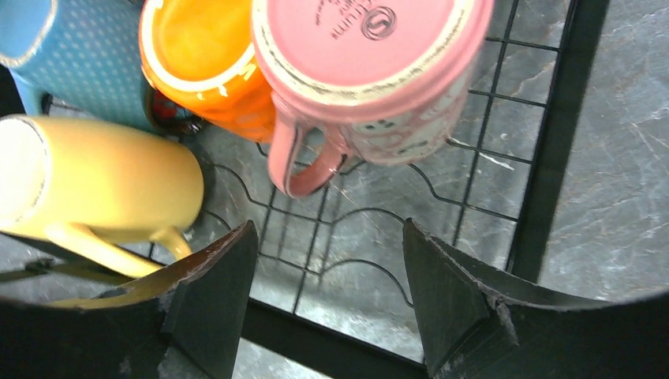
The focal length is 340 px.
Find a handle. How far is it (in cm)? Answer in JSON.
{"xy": [31, 95], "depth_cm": 19.9}
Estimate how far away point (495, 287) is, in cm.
7.7
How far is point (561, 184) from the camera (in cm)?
15.5
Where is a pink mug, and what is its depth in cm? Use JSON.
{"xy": [368, 61], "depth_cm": 11.3}
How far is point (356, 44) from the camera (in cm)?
11.6
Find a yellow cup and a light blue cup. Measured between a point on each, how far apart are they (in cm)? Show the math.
Yellow cup: at (103, 181), depth ≈ 18.3 cm
Light blue cup: at (68, 39), depth ≈ 17.4 cm
Gap in the image plane ≈ 7.4 cm
Depth gap = 18.3 - 17.4 = 0.9 cm
Total distance = √(gap in the image plane² + depth gap²) = √(7.4² + 0.9²) = 7.5 cm
